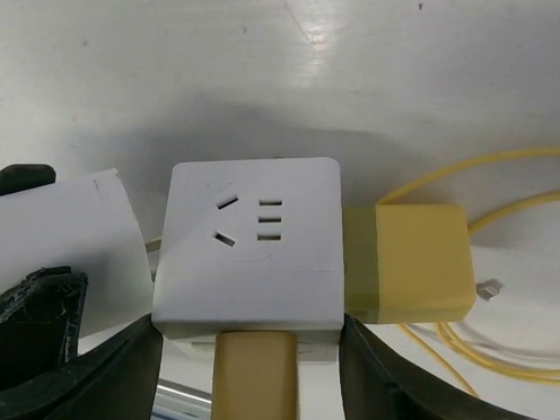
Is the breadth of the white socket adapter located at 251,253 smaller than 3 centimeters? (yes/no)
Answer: No
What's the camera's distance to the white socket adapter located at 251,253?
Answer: Approx. 13.7 centimeters
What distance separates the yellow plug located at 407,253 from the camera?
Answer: Approx. 15.8 centimeters
